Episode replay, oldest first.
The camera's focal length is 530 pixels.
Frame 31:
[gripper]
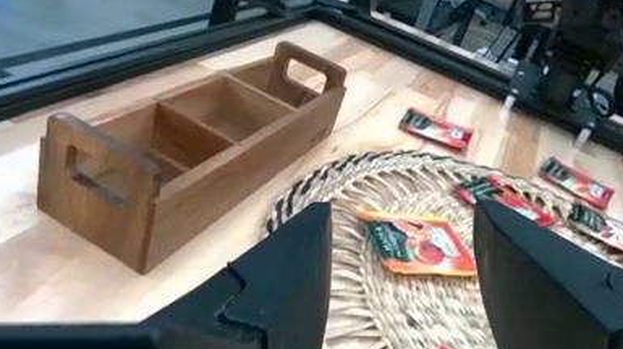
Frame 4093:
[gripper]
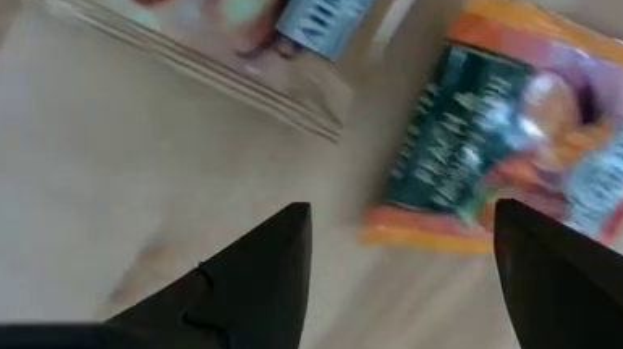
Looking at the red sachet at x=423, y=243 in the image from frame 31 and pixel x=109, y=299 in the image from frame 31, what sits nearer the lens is pixel x=109, y=299 in the image from frame 31.
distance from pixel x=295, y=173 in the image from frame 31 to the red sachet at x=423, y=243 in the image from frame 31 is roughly 11.6 cm
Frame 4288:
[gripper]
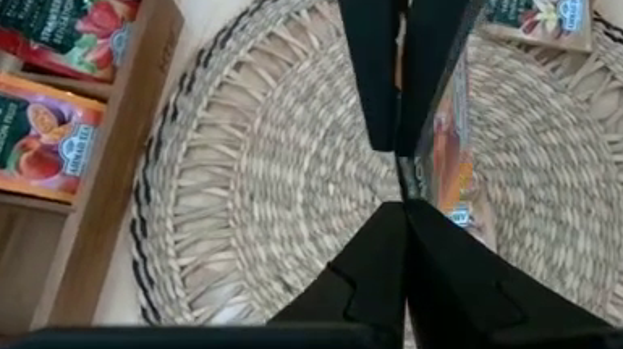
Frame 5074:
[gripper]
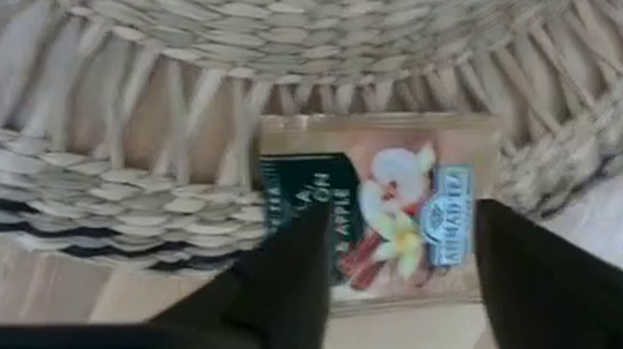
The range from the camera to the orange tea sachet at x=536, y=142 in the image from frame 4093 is 12.1 cm.
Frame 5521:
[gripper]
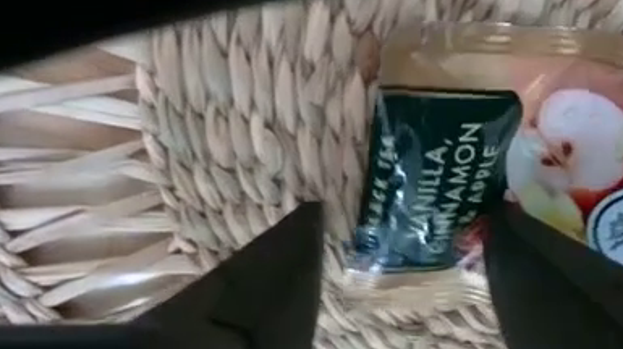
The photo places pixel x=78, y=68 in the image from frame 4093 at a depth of 10.0 cm.
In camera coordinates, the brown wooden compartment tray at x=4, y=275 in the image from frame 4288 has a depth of 34.6 cm.
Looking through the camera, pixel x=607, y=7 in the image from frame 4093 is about 10.9 cm away.
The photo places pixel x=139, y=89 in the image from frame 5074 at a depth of 14.8 cm.
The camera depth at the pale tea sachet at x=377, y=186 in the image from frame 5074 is 17.0 cm.
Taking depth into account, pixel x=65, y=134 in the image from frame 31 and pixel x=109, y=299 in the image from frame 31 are 8.8 cm apart.
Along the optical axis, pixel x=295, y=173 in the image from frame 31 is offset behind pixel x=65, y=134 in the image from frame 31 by 13.7 cm.
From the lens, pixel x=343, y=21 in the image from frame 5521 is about 8.5 cm away.
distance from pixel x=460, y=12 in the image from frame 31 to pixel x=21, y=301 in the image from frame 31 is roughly 262.5 cm
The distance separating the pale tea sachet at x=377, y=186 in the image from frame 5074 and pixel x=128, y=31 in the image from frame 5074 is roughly 8.6 cm.
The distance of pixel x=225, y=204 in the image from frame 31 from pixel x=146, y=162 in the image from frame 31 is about 8.8 cm.
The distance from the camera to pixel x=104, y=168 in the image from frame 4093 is 11.2 cm.
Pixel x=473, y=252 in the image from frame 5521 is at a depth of 10.8 cm.
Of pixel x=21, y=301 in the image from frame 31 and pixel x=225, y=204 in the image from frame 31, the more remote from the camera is pixel x=225, y=204 in the image from frame 31.
